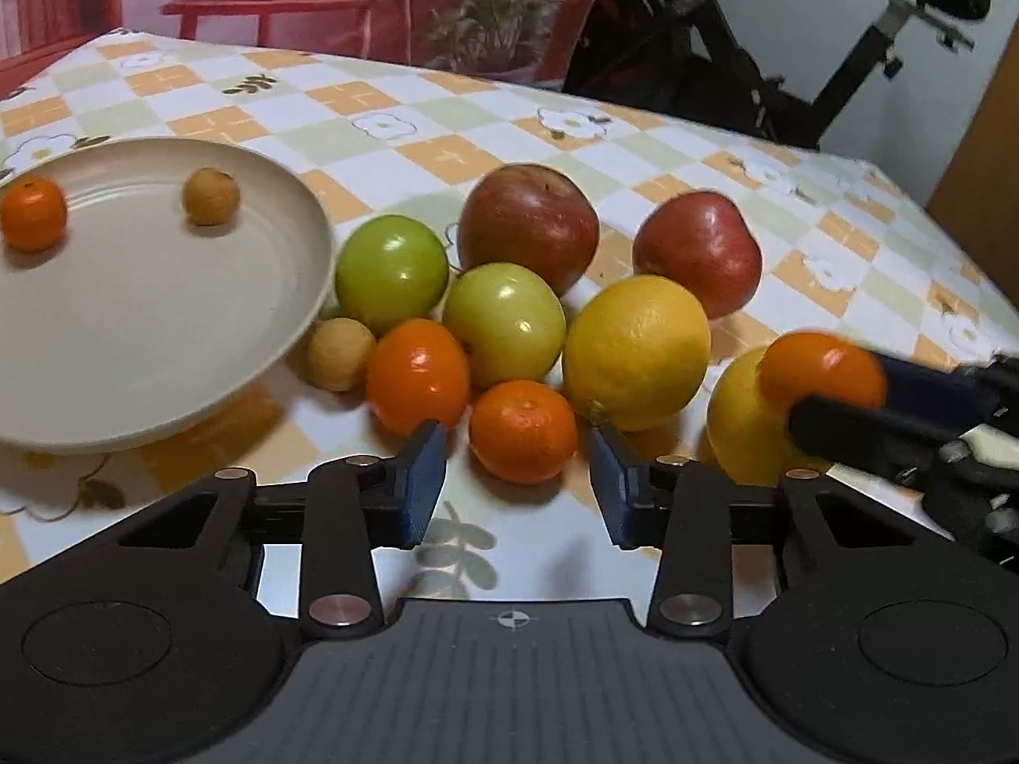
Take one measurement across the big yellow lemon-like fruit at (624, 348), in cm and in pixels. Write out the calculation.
Physical size ≈ 5.5 cm
Edges: (567, 331), (705, 373)
Size in the image = √((705 − 567)² + (373 − 331)²) = 144 px
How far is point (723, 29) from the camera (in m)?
1.20
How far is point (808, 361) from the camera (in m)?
0.16
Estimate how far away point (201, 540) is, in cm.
7.1
